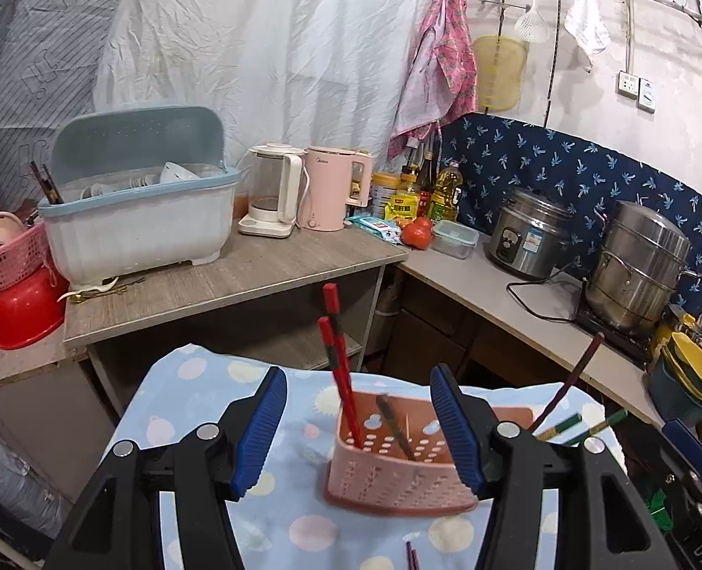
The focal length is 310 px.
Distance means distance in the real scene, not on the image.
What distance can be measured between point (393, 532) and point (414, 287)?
2.518 ft

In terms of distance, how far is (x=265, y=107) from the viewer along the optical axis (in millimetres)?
734

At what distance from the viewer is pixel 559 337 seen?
616 mm

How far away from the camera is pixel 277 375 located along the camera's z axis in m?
0.112

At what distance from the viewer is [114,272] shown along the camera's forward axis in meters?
0.449

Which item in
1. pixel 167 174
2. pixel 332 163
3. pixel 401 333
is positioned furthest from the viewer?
pixel 401 333

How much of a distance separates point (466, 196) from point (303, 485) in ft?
4.324

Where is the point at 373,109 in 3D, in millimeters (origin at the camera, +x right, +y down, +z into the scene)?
(80, -646, 1007)

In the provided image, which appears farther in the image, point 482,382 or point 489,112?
point 489,112

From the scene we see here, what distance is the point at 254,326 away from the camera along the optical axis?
3.197ft

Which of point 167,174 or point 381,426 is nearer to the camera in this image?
point 381,426

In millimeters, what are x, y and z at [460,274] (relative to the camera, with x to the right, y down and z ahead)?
(308, -31, 831)

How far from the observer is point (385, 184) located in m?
1.028

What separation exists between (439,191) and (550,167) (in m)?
0.462

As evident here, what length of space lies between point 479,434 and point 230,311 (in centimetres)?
102.5

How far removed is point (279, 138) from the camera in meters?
0.818

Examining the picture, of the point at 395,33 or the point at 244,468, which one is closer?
the point at 244,468

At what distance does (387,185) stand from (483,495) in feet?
3.444

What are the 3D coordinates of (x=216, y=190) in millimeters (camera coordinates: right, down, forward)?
(-245, -173, 509)

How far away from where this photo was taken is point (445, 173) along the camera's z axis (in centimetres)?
102.6

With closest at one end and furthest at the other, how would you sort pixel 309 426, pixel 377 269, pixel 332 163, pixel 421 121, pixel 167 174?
1. pixel 309 426
2. pixel 167 174
3. pixel 332 163
4. pixel 377 269
5. pixel 421 121

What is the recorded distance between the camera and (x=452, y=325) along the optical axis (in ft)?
2.897

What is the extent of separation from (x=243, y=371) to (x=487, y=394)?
37.0cm
